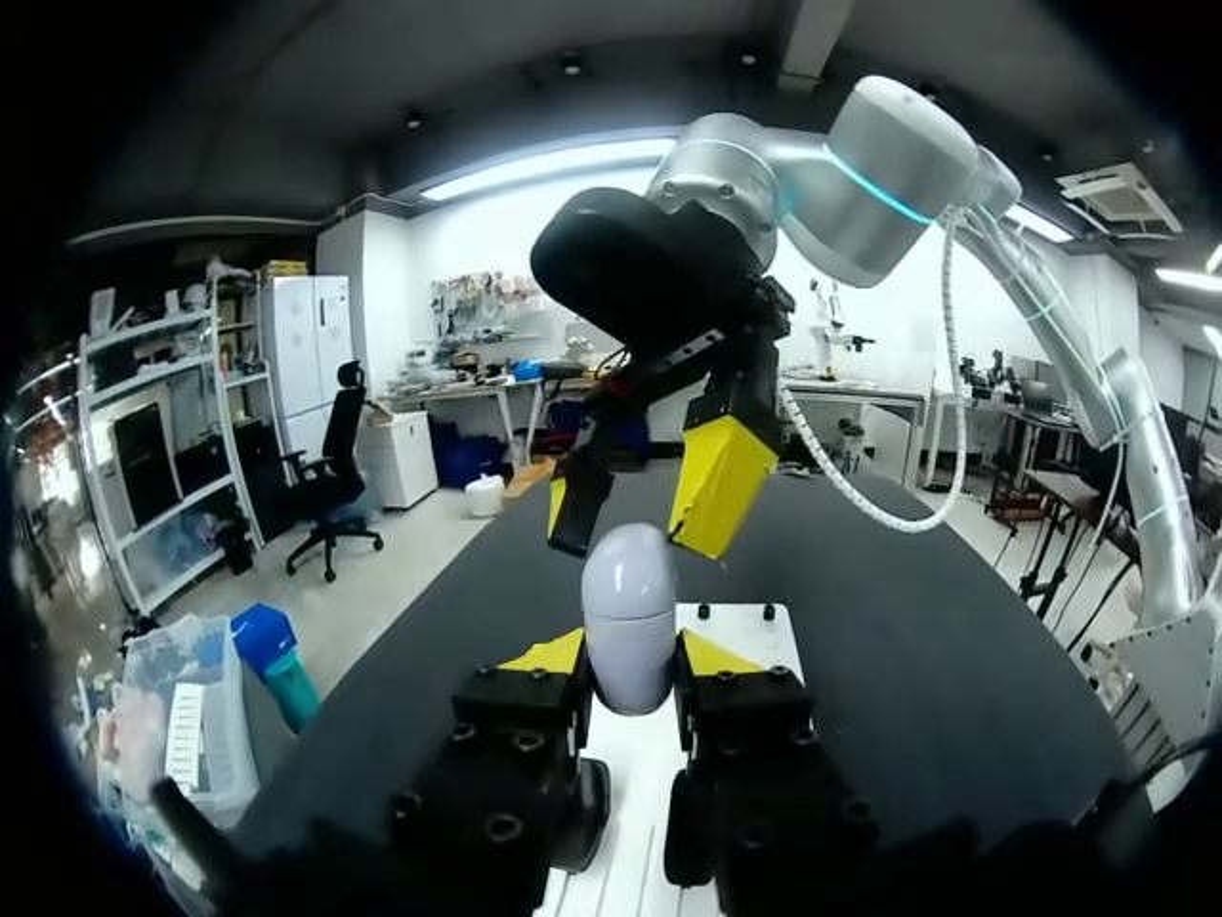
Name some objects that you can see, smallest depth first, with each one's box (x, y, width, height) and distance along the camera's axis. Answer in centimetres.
1. black office chair: [283, 361, 101, 222]; 174.5 cm
2. white workbench: [783, 376, 145, 111]; 203.0 cm
3. white drawer cabinet: [357, 413, 80, 95]; 230.2 cm
4. white bucket: [464, 476, 40, 42]; 234.3 cm
5. white workbench: [399, 376, 197, 92]; 266.2 cm

